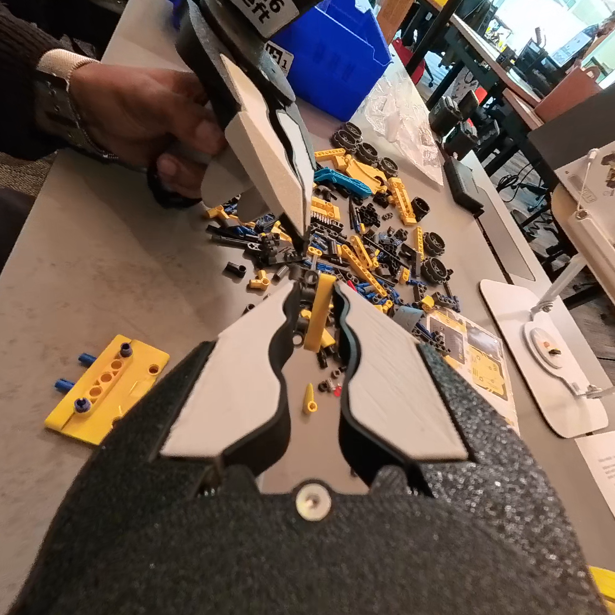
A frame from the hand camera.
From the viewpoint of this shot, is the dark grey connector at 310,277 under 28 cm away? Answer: Yes
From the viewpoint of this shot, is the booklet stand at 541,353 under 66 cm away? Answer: Yes
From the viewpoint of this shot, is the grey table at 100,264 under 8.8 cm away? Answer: No
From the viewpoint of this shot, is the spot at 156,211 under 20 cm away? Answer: No
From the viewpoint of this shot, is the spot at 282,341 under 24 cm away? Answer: Yes
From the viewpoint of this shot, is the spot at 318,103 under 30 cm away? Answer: No
